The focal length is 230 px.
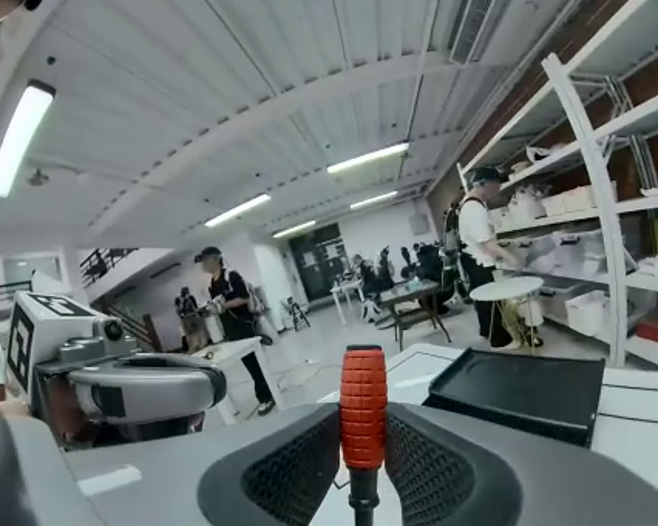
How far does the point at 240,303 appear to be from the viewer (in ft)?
6.774

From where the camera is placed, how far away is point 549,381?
0.209 metres

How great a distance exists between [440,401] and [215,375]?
1.087 ft

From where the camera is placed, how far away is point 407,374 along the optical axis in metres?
0.522

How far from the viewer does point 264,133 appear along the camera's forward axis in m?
2.651

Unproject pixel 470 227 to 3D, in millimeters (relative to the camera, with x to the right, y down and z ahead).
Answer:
(1083, -296, 1605)

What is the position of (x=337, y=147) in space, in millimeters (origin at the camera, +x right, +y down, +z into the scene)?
(99, -1801, 3475)

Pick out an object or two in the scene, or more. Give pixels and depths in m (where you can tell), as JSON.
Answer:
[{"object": "box", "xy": [519, 392], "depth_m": 0.223}, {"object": "red handle", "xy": [360, 411]}]

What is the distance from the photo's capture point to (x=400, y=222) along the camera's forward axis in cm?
508.5

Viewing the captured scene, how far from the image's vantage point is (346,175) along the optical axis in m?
4.447

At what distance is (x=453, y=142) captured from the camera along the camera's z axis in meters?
3.849

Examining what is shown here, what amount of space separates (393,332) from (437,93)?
10.794ft

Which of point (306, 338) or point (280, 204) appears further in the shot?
point (280, 204)

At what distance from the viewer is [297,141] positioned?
3020mm

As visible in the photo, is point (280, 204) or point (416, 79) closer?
point (416, 79)

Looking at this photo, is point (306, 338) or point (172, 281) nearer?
point (306, 338)

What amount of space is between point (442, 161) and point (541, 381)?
5318mm

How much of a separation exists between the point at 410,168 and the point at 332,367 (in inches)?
175.62
